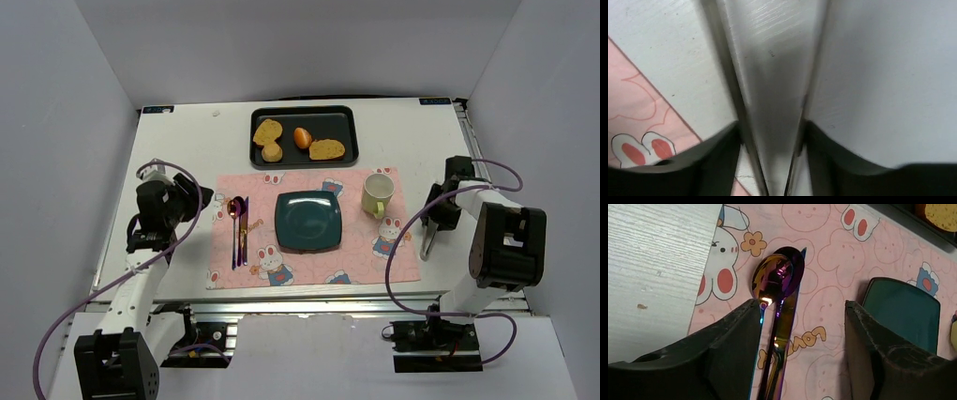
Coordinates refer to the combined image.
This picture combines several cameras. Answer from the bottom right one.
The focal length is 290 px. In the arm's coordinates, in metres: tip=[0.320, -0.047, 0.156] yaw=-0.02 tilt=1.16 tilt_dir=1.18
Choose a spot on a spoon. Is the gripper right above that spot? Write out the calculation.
Spoon: at (775, 275)
Going straight down, the gripper lands at: (706, 309)
Error right in the picture ≈ 0.052 m
Error up in the picture ≈ 0.032 m
Picture right, in the arm's axes = (cos(yaw), sin(yaw)) = (cos(-0.02), sin(-0.02)) = (1.000, -0.020)
Picture up, in the arm's axes = (-sin(yaw), cos(yaw)) = (0.020, 1.000)
Move = error right * picture right + error up * picture up = 0.052 * (1.000, -0.020) + 0.032 * (0.020, 1.000) = (0.053, 0.031) m
New position = tip + move = (0.320, -0.047) + (0.053, 0.031) = (0.373, -0.016) m
Distance to move = sqrt(0.053^2 + 0.031^2) = 0.061 m
Lined up (within 0.02 m)? 0.061 >= 0.02, so no
